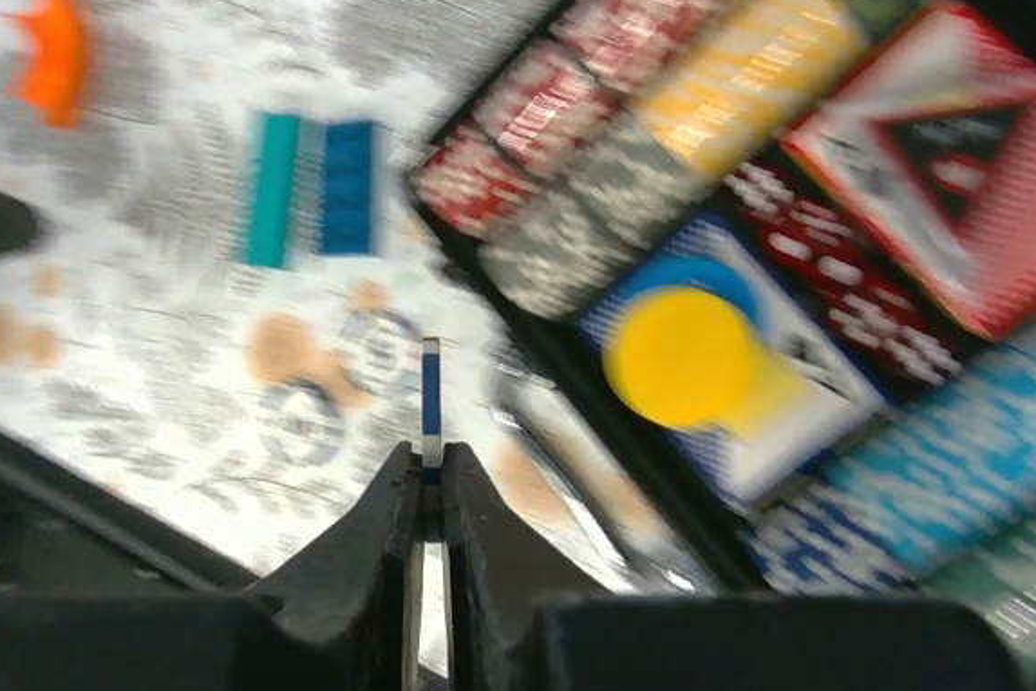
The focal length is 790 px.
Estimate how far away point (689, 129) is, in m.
0.27
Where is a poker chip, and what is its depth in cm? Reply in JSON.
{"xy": [545, 107], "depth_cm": 29.2}
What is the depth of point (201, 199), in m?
0.42
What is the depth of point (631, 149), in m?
0.28
